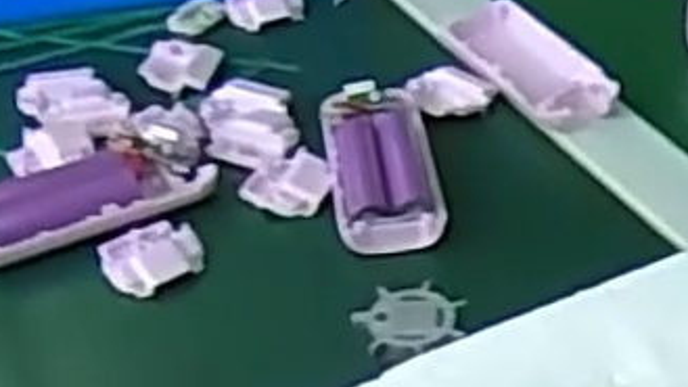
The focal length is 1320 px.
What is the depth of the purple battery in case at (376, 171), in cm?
58.4
